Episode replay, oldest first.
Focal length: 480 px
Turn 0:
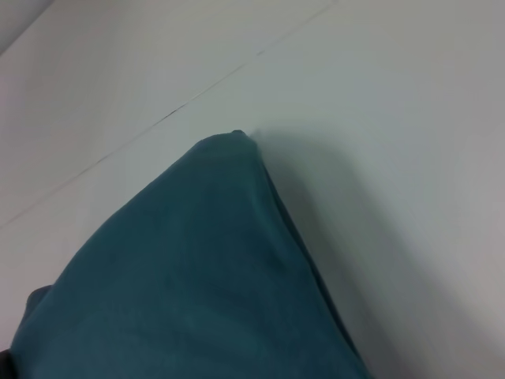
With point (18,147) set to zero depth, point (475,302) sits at -52.7cm.
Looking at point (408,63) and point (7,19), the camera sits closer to point (408,63).
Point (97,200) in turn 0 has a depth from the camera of 49.6cm.
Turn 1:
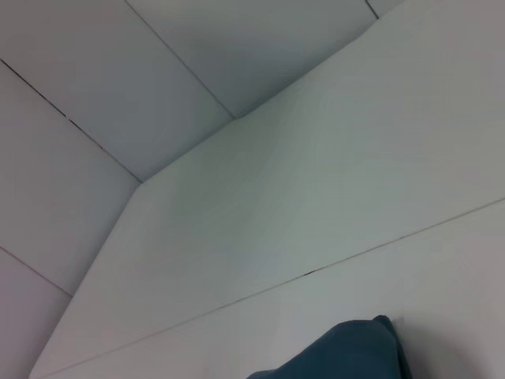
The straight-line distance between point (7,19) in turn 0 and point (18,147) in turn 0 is 46.4cm.
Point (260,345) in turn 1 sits 51.2cm from the camera.
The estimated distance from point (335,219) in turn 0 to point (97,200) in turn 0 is 29.8cm.
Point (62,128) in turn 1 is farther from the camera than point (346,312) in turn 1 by 77.1cm.
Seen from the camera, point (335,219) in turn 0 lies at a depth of 28.7cm.
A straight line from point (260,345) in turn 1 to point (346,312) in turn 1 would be 11.1cm long.
